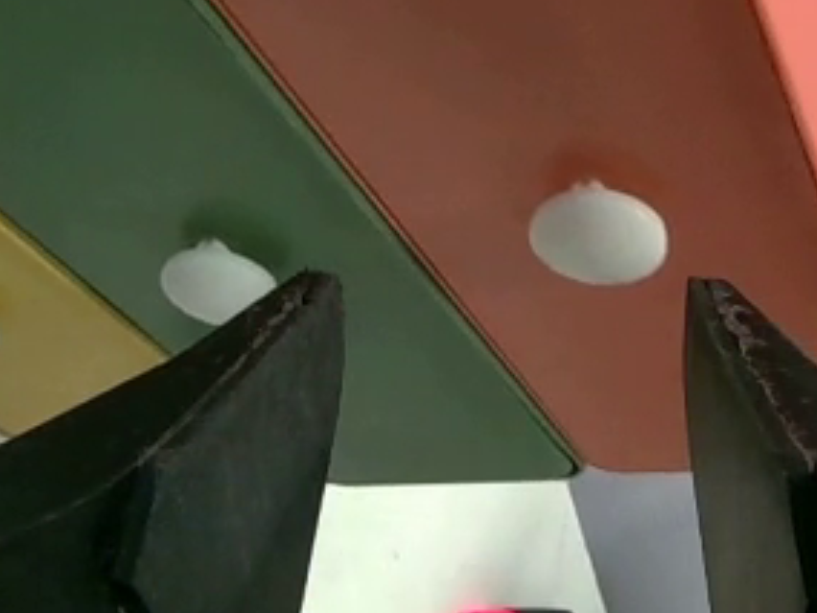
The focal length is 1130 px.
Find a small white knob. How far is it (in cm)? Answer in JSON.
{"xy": [594, 234], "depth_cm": 17.4}
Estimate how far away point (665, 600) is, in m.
0.675
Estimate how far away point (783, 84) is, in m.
0.151
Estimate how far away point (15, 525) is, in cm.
6.8
